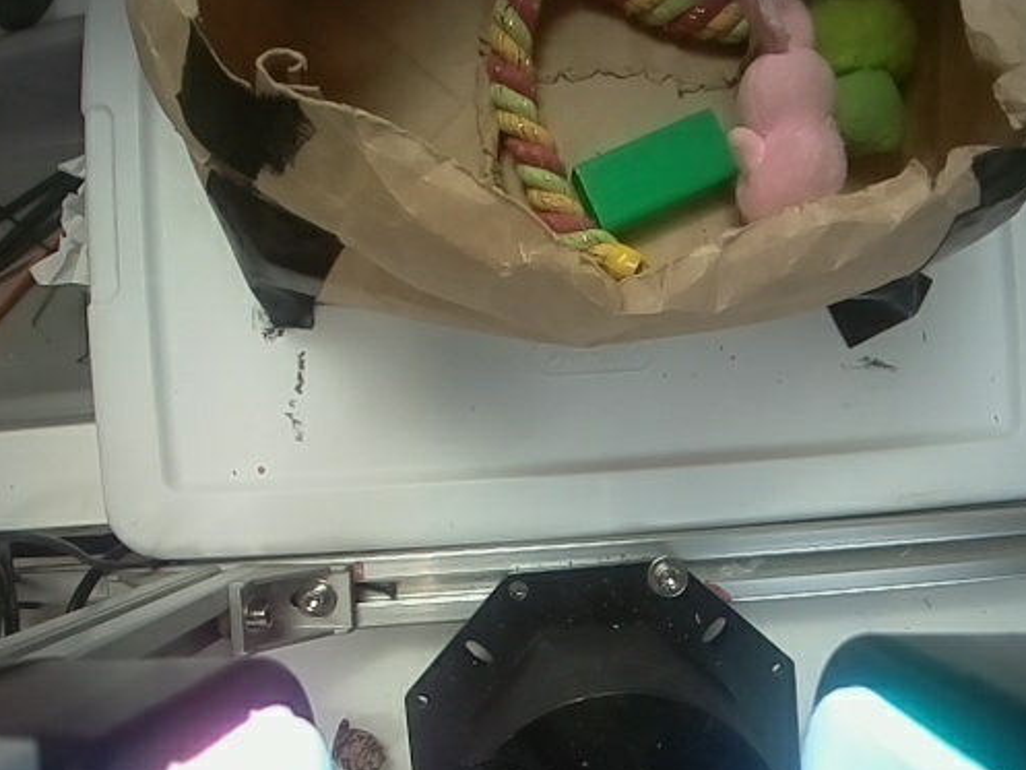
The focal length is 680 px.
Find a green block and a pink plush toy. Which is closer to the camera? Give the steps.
Green block: at (678, 164), depth ≈ 27.2 cm
Pink plush toy: at (787, 143), depth ≈ 24.1 cm
Depths: 24.1 < 27.2
Answer: pink plush toy
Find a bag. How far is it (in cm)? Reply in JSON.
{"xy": [370, 81], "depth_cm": 27.8}
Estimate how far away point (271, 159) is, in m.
0.16
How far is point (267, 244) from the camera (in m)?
0.22
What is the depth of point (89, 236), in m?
0.28
